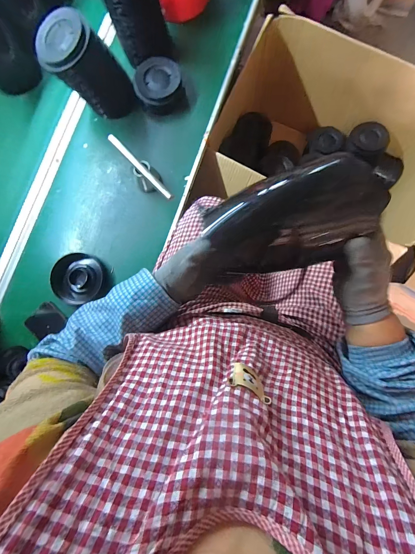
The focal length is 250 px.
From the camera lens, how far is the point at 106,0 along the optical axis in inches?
21.27

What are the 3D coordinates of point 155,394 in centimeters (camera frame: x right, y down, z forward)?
(-5.1, 11.5, 24.4)

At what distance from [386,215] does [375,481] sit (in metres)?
1.01

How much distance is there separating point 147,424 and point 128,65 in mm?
851

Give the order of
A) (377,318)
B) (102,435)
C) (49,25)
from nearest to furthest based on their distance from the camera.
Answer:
1. (102,435)
2. (377,318)
3. (49,25)

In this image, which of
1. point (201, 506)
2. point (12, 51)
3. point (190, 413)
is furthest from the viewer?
point (12, 51)

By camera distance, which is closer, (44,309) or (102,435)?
(102,435)

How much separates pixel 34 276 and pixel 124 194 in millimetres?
290

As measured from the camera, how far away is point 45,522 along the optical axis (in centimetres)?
15.7

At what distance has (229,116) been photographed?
877 millimetres

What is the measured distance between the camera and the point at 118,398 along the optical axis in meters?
0.24

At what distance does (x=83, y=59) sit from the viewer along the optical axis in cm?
52.2

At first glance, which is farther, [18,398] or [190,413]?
[18,398]

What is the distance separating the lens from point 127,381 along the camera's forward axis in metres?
0.26

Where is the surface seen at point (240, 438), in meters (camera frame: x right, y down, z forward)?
(0.025, 0.123, 0.190)

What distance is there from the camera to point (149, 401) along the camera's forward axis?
9.45 inches

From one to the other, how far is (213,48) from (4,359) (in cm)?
92.0

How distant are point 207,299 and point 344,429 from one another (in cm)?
31.4

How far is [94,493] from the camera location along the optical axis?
0.18 meters

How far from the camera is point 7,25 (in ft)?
1.91

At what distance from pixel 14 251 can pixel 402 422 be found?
0.80 meters

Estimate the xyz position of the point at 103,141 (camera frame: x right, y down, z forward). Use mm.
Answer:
(-268, -351, 643)
